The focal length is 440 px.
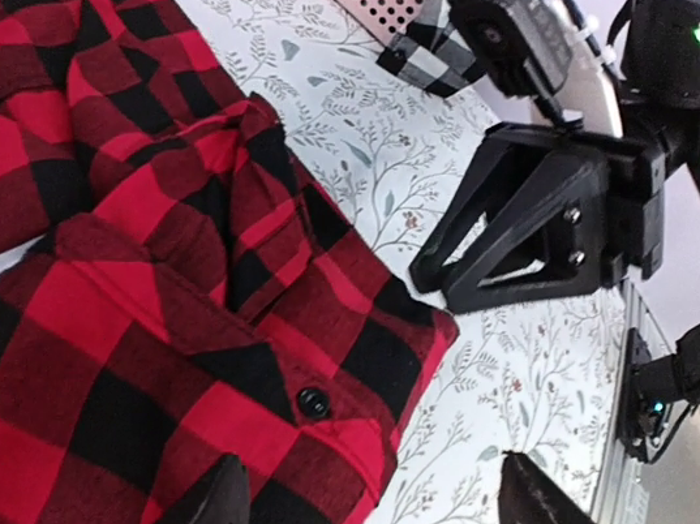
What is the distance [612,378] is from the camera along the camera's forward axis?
18.02 inches

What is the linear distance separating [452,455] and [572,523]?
0.234 metres

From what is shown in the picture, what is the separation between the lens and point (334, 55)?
0.394 metres

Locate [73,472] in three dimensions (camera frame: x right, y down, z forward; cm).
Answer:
(-10.2, 7.7, 13.0)

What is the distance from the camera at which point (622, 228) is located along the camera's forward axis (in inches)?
6.72

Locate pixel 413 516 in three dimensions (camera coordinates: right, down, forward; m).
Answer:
(0.037, 0.155, 0.239)

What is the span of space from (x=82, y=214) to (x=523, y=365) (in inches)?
13.69

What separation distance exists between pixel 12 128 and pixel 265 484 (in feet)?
0.627

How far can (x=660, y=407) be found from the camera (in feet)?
1.464

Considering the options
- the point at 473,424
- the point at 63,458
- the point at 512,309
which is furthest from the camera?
the point at 512,309

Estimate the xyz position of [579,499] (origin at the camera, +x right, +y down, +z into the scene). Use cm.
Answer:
(20.9, 22.3, 33.3)

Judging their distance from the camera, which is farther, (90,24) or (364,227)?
(364,227)

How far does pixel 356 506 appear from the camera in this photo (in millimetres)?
163

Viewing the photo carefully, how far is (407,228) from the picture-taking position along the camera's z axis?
0.346 metres

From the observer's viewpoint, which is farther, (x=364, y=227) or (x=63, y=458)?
(x=364, y=227)

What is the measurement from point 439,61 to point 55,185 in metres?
0.390

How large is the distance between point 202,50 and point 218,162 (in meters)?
0.122

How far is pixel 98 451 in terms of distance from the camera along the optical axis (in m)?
0.137

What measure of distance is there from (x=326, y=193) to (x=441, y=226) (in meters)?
0.128

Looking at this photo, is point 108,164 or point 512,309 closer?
point 108,164

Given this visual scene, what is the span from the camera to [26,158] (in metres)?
0.164

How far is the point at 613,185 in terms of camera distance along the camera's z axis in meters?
0.170

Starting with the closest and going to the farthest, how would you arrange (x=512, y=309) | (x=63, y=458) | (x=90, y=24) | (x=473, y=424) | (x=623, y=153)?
(x=63, y=458) < (x=623, y=153) < (x=90, y=24) < (x=473, y=424) < (x=512, y=309)
